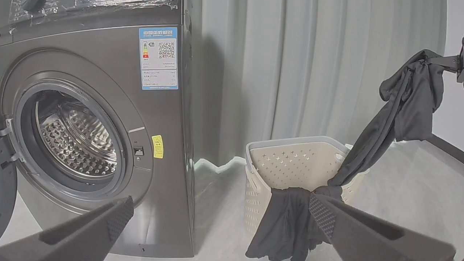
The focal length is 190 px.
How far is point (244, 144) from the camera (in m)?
1.087
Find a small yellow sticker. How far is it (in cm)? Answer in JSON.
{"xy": [158, 150], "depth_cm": 37.6}
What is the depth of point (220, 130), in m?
0.963
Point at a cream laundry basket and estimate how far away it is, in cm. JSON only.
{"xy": [305, 163], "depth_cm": 71.8}
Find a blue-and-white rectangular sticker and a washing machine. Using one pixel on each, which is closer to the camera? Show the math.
Blue-and-white rectangular sticker: at (156, 41), depth ≈ 30.7 cm
Washing machine: at (81, 121), depth ≈ 61.9 cm
Comparison: 30.7 < 61.9
Closer to the camera: blue-and-white rectangular sticker
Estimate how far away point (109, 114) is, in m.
0.353
